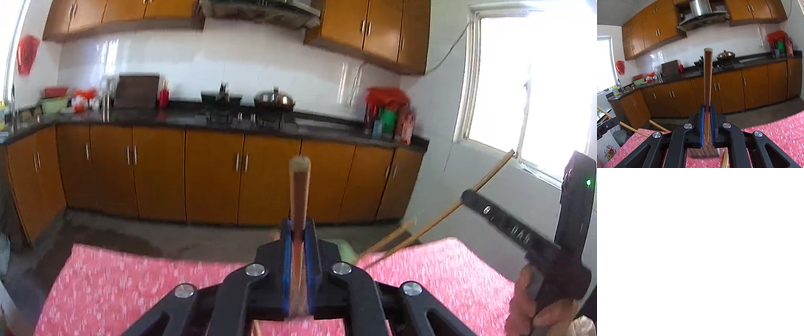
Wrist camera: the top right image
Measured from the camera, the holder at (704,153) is 1.1 feet away.
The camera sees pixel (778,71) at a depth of 4.0 feet.
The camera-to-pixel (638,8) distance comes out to 5.4 feet.
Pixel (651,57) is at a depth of 7.5 feet.
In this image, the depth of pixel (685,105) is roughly 5.7 feet.
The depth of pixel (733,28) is 5.6 feet.
